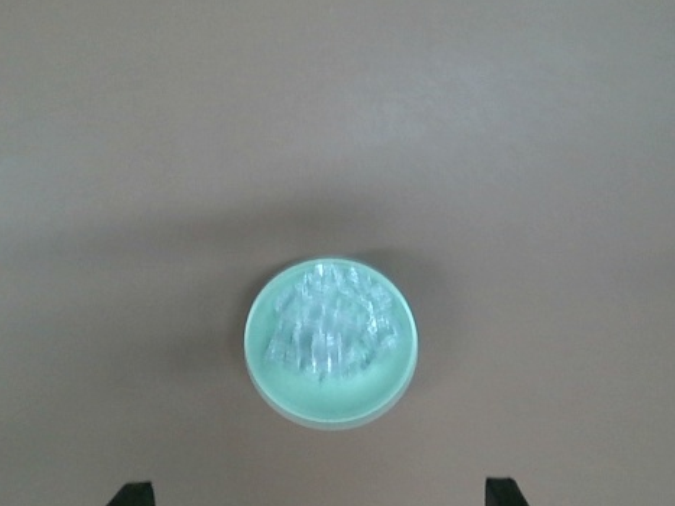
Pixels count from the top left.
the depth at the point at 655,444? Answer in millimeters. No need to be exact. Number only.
487
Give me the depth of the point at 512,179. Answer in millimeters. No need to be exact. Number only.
457
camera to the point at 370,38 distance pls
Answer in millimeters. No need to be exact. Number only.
446
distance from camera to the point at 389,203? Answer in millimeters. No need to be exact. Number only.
464
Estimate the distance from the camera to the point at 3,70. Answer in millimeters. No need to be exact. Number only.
463
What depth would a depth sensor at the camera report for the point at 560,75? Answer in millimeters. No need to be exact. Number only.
443
